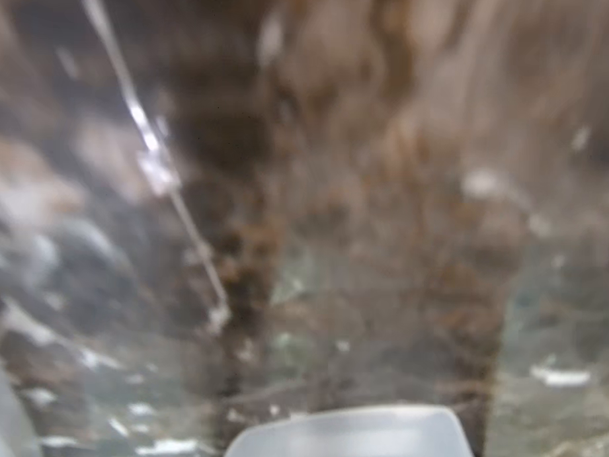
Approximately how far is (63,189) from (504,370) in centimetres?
6.3

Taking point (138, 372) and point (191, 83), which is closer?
point (191, 83)

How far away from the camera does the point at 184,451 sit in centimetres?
9.2

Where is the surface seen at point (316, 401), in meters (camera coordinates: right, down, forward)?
(0.002, 0.028, 0.075)

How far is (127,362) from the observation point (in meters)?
0.070

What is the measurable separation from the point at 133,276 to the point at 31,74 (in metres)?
0.024

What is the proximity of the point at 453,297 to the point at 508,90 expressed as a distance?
2.7cm

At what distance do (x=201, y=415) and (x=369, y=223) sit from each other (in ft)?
0.171

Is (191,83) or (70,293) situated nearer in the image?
(191,83)

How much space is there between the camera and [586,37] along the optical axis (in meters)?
0.034

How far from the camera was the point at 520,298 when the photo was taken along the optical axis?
5.5 centimetres

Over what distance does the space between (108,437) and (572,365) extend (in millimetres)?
84

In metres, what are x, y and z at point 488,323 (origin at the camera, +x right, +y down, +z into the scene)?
(0.026, 0.012, 0.059)

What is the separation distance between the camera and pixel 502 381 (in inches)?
2.69

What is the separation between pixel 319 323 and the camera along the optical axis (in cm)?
6.1

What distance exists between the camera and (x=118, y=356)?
6.9 cm

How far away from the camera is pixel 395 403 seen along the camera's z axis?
0.075 m

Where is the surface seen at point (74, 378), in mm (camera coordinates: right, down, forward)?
(-36, 22, 75)

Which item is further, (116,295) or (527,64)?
(116,295)

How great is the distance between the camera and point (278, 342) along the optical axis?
0.065 meters
